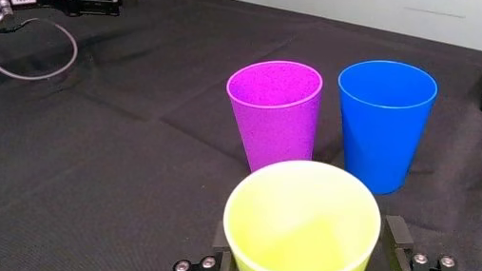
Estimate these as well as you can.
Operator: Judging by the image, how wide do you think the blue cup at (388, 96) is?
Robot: 5.2cm
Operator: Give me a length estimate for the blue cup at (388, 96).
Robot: 9.5cm
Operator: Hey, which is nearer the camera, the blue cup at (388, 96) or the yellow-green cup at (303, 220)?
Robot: the yellow-green cup
